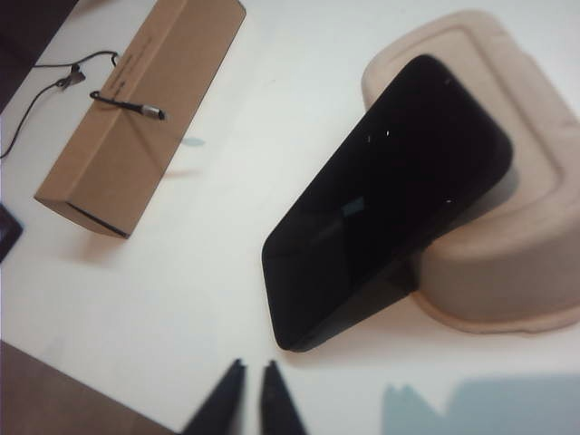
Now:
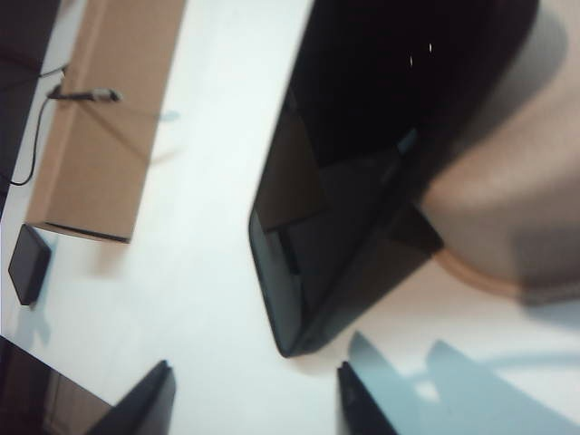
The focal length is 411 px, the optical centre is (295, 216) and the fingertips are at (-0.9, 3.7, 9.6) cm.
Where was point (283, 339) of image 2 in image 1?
[283, 335]
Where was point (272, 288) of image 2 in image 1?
[276, 297]
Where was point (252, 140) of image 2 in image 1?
[273, 180]
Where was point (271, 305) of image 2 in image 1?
[274, 309]
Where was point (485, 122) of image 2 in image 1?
[470, 214]
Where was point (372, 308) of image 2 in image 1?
[356, 324]
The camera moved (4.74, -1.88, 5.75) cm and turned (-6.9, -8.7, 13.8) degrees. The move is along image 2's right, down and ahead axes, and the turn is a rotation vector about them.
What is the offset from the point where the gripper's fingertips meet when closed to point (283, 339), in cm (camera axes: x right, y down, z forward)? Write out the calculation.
Same point in image 1: (283, 335)
Lens distortion: small
Without the rotation = (283, 335) rotated by (6.9, 8.7, -13.8) degrees = (367, 276)
Disparity in x = 367 - 283 = 84 px
Pixels from centre = 367 - 295 = 72 px
Depth = (focal length * move right - pixels from centre * move ahead) / disparity = (411 * 4.74 - 72 * 5.75) / 84 = (1948.14 - 414) / 84 = 1534.14 / 84 = 18.3 cm
Right of the camera = (x - centre x) * depth / focal length = (283 - 295) * 18.3 / 411 = -0.5 cm
Down from the camera = (y - centre y) * depth / focal length = (339 - 216) * 18.3 / 411 = 5.5 cm
Offset = (right, down, depth) - fingertips = (-0.5, 5.5, 18.3) - (-0.9, 3.7, 9.6) = (0.4, 1.8, 8.7) cm
Between the fingers? no
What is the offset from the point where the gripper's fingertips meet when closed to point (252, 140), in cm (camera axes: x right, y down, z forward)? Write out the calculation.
Same point in image 1: (273, 180)
Lens distortion: small
Without the rotation = (273, 180) rotated by (6.9, 8.7, -13.8) degrees = (321, 129)
Disparity in x = 321 - 252 = 69 px
Pixels from centre = 321 - 295 = 26 px
Depth = (focal length * move right - pixels from centre * move ahead) / disparity = (411 * 4.74 - 26 * 5.75) / 69 = (1948.14 - 149.5) / 69 = 1798.64 / 69 = 26.1 cm
Right of the camera = (x - centre x) * depth / focal length = (252 - 295) * 26.1 / 411 = -2.7 cm
Down from the camera = (y - centre y) * depth / focal length = (140 - 216) * 26.1 / 411 = -4.8 cm
Offset = (right, down, depth) - fingertips = (-2.7, -4.8, 26.1) - (-0.9, 3.7, 9.6) = (-1.8, -8.5, 16.5) cm
Between the fingers? no
